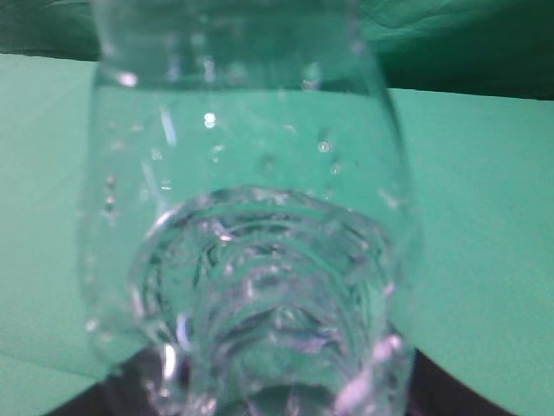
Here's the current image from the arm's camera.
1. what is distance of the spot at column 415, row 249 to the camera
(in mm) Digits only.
236
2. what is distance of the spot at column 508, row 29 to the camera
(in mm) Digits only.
391
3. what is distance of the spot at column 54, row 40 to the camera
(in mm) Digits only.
511
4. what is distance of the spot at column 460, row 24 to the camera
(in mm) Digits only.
397
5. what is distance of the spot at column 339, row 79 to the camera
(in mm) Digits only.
400
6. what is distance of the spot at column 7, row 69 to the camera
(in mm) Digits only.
466
